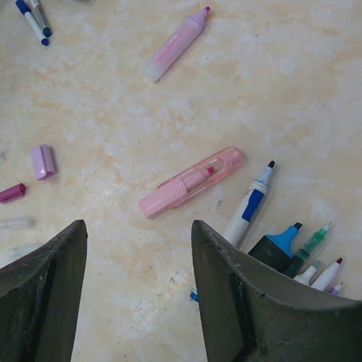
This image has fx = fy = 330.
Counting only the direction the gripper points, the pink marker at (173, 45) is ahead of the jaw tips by 26.7 cm.
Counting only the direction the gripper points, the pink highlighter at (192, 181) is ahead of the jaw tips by 11.8 cm.
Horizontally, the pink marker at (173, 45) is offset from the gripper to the right.
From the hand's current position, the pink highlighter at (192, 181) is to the right.
